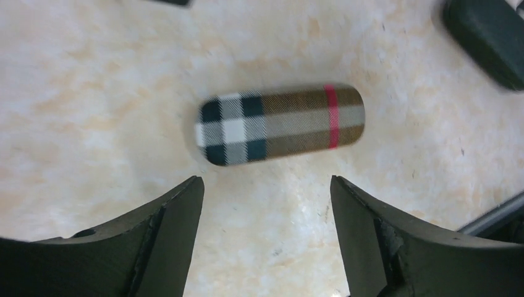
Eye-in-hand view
How far apart are the jaw tips and the plaid cylindrical case at 280,123 (millimeters)? No need to be exact. Digits only.
87
What's the left-right separation from the fingertips to the black triangular case at 488,37 (millimeters)? No need to be exact.
right 259
How far must the end effector move forward until its tips are level with the black triangular case at 488,37 (millimeters)? No need to be exact. Digits only.
218
